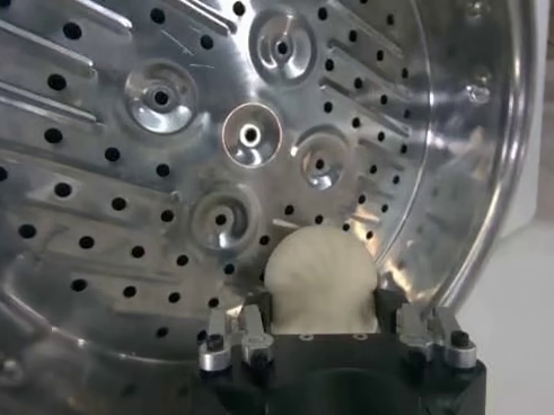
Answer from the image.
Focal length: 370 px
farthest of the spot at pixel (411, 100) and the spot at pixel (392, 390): The spot at pixel (411, 100)
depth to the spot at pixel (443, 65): 0.24 m
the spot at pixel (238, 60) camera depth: 0.20 m
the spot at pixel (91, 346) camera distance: 0.19 m
